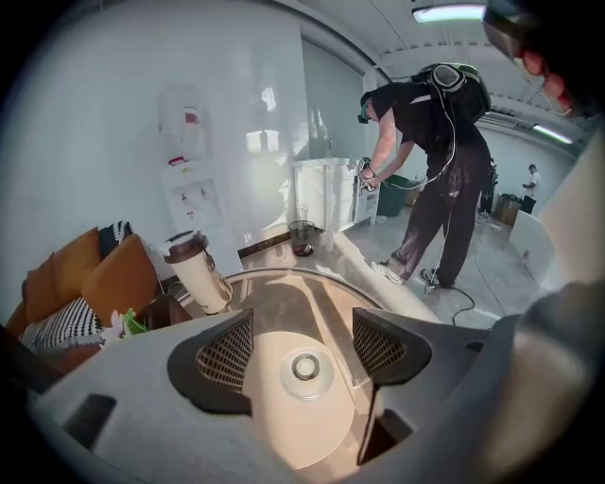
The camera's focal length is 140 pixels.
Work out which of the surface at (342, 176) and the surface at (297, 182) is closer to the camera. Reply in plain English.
The surface at (342, 176) is nearer the lens.
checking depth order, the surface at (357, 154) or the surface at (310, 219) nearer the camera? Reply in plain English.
Closer: the surface at (310, 219)
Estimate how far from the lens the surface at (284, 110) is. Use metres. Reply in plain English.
It's 1.05m away.
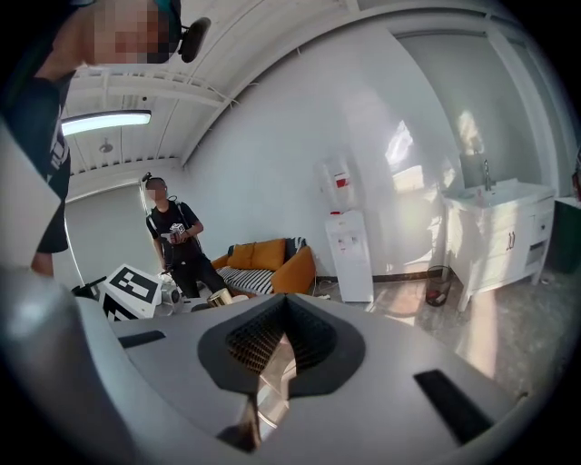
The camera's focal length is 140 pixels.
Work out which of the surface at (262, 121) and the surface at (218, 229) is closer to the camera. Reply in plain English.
The surface at (262, 121) is nearer the lens.
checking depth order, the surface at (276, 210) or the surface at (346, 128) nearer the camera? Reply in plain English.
Closer: the surface at (346, 128)
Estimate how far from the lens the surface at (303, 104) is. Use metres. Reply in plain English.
It's 1.13m away.
